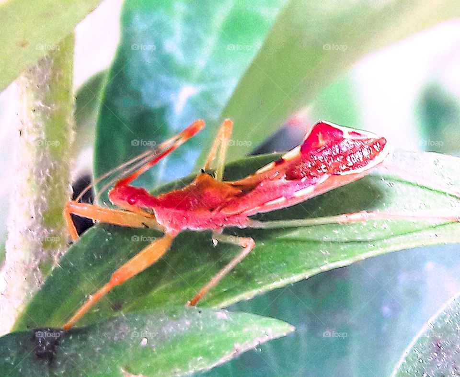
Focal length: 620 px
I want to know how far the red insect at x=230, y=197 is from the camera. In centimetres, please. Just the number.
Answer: 2.9
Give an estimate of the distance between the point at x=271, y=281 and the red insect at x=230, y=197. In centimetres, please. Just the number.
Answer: 0.5
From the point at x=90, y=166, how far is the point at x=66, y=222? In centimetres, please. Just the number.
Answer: 0.4
